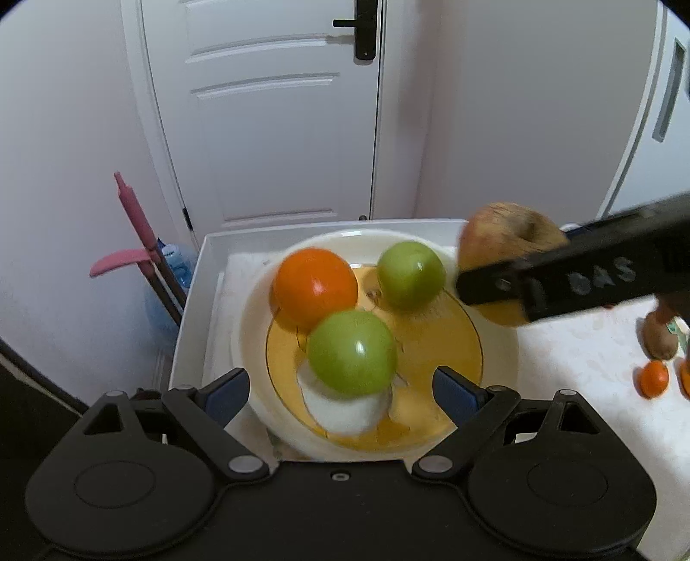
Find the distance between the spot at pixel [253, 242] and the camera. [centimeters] 28.0 centimetres
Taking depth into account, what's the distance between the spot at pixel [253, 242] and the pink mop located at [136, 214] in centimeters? 18.7 centimetres
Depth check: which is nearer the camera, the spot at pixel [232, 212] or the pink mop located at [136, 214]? the pink mop located at [136, 214]
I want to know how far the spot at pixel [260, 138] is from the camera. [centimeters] 100.8 centimetres
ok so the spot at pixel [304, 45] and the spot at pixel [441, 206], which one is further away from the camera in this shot the spot at pixel [441, 206]
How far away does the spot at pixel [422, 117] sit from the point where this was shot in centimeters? 100.7 centimetres
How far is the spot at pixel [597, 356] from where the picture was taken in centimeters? 23.0 centimetres
